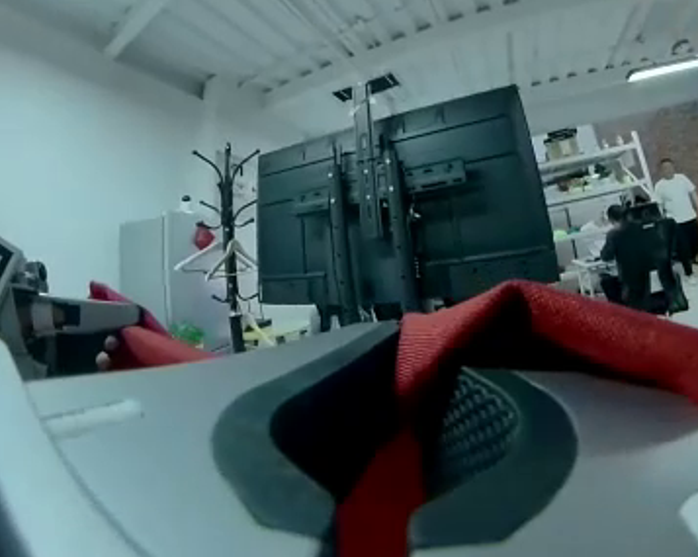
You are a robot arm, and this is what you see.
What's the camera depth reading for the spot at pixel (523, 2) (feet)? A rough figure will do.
4ft
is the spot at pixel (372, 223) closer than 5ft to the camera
yes
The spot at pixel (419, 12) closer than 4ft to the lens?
no
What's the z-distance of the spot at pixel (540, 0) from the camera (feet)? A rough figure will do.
4ft
